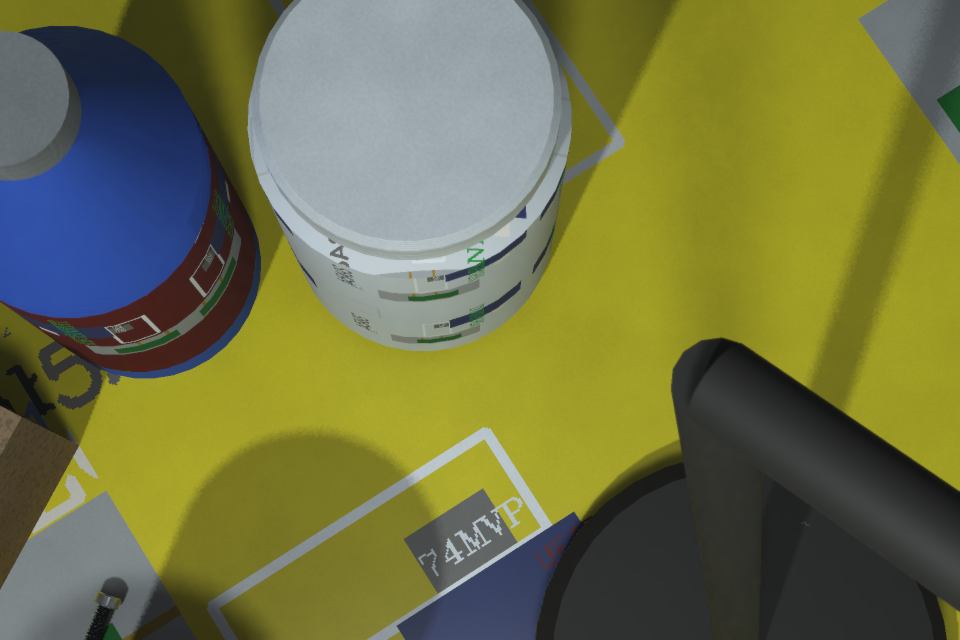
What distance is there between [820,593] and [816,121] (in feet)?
0.49

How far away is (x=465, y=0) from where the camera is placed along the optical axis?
460 millimetres

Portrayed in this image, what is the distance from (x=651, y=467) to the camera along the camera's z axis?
586mm

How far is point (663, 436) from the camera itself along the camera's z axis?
23.15 inches

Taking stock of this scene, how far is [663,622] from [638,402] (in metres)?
0.07

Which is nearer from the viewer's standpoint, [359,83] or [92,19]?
[359,83]

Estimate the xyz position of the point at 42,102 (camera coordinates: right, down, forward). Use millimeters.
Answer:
(-94, -46, 411)

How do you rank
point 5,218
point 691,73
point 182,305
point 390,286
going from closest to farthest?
point 5,218 → point 390,286 → point 182,305 → point 691,73

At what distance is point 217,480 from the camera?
0.59 m

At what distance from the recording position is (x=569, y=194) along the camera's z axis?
0.60 m

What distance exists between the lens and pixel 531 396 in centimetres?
59.0

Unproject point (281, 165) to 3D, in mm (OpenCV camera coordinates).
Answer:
(-47, -36, 453)

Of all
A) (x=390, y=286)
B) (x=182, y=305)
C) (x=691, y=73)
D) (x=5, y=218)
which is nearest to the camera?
(x=5, y=218)

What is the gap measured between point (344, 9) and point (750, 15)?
0.19 meters

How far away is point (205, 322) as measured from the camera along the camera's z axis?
54.8 cm

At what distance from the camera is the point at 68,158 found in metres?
0.43

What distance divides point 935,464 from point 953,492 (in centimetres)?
36.9

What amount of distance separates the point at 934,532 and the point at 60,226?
26.8 cm

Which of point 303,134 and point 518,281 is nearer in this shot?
point 303,134

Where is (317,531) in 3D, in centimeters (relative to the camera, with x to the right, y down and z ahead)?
(-4.9, 6.4, 58.3)

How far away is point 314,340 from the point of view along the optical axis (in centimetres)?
59.3

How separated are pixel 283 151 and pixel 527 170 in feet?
0.19
